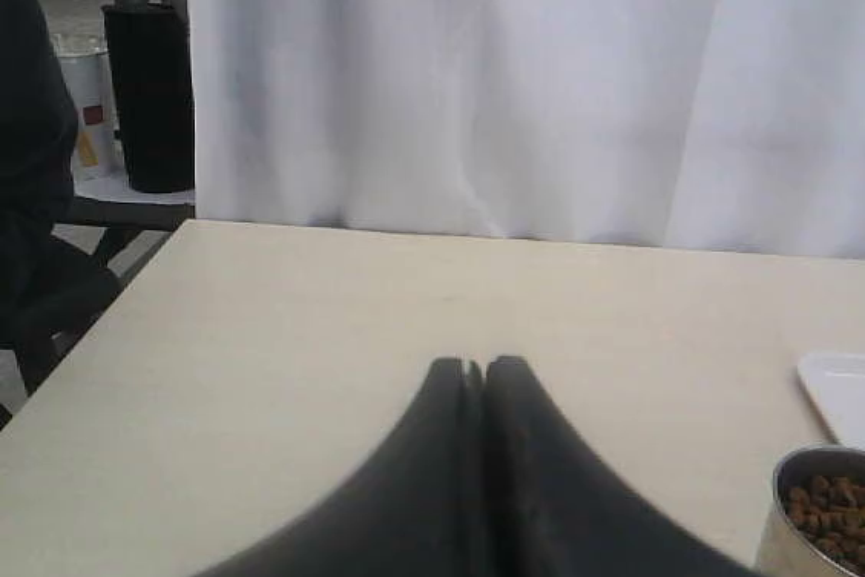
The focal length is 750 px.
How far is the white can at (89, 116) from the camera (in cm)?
84.9
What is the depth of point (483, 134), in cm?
64.6
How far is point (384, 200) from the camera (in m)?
0.675
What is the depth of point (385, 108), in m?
0.636
